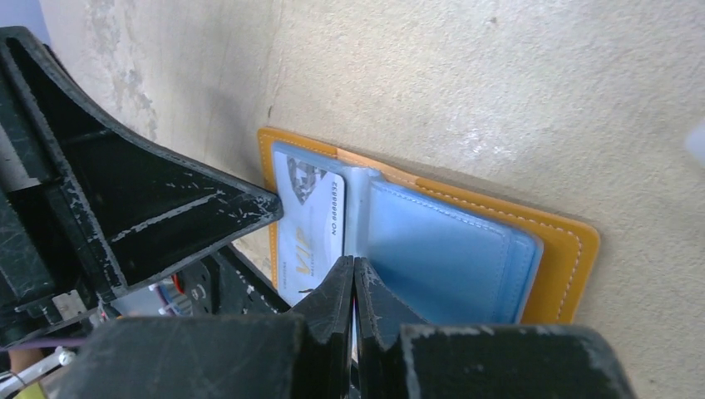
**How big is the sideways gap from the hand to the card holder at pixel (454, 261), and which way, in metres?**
right by 0.034

